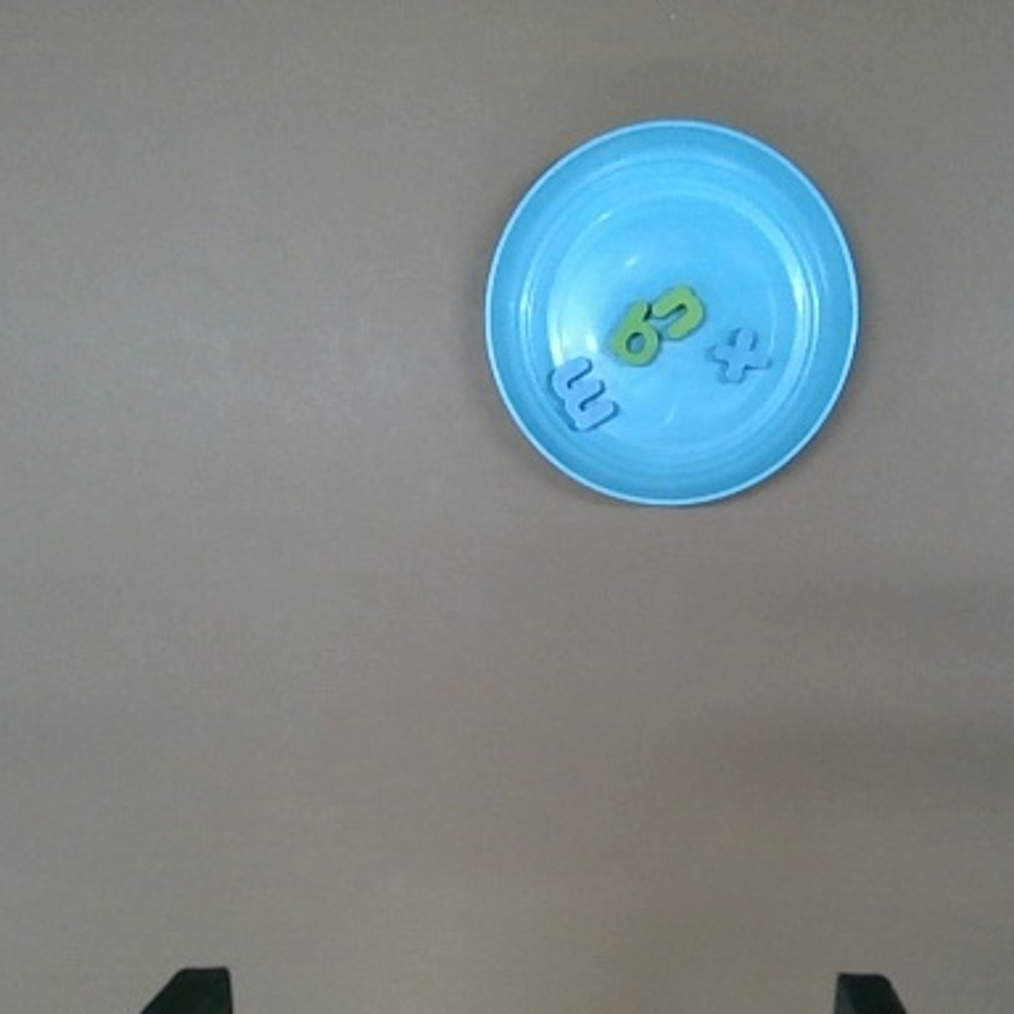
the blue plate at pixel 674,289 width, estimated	19.9cm
